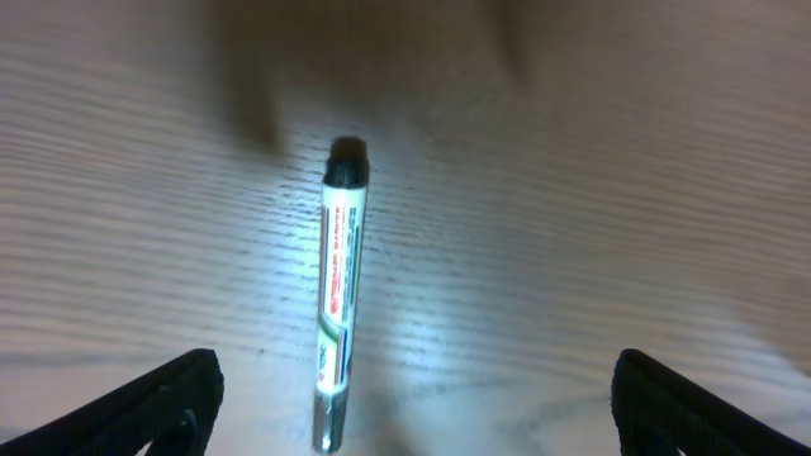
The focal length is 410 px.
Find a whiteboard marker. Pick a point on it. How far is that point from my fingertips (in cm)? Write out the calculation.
Where the fingertips would meet: at (404, 374), depth ≈ 9.5 cm
Whiteboard marker: at (342, 209), depth ≈ 14.1 cm
Forward = object depth - fingertip depth = 14.1 - 9.5 = 4.6 cm
Right of the fingertips ≈ -2.2 cm
Down from the fingertips ≈ -4.0 cm
Distance = sqrt(forward^2 + right^2 + down^2) = sqrt(4.6^2 + (-2.2)^2 + (-4.0)^2) = 6.5 cm
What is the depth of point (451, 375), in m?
0.20
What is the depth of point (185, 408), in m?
0.09
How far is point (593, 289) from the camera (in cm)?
18.4
